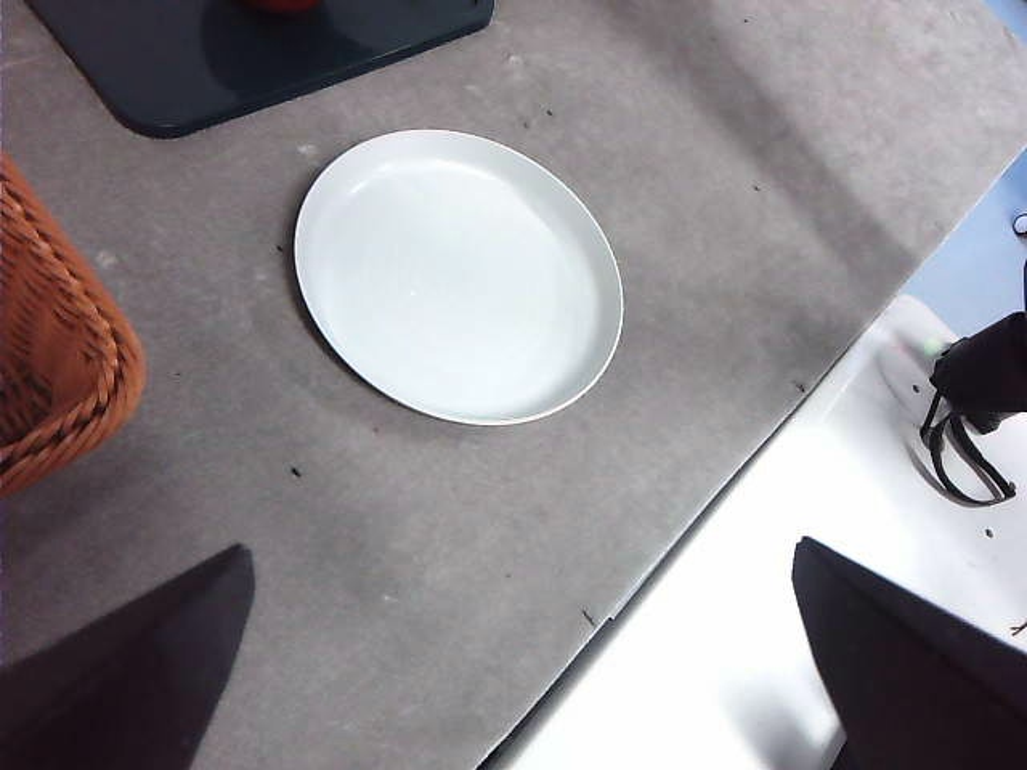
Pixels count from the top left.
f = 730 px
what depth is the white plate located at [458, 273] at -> About 416mm
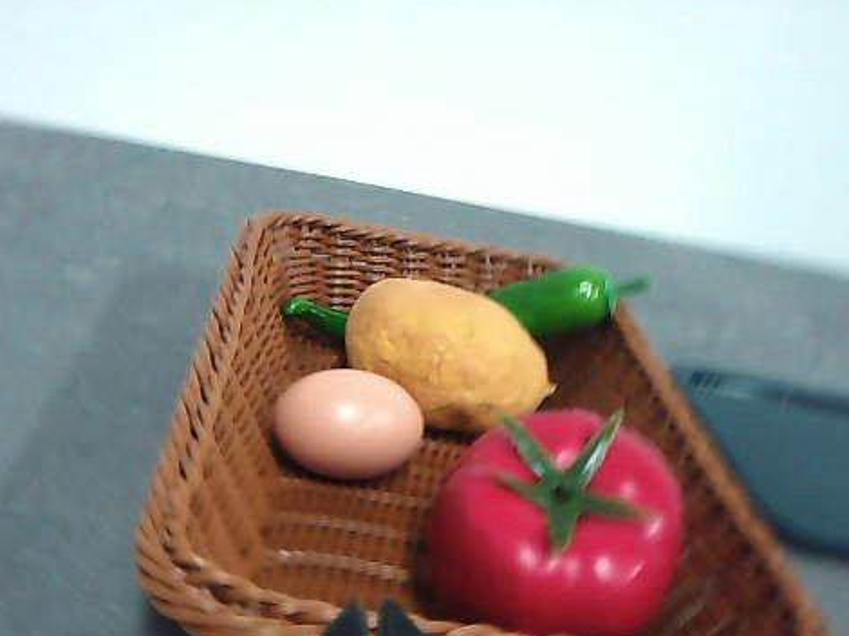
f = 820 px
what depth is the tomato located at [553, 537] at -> About 232mm
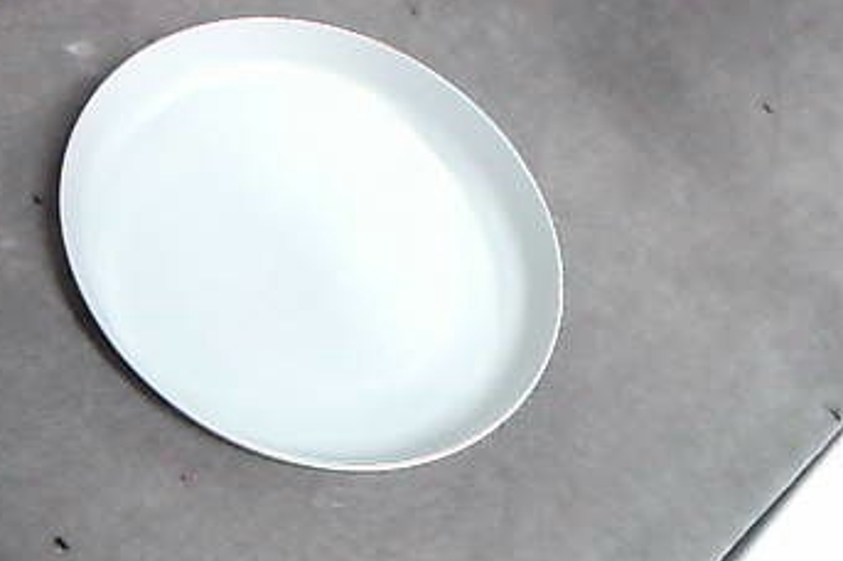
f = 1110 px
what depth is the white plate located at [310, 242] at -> About 416mm
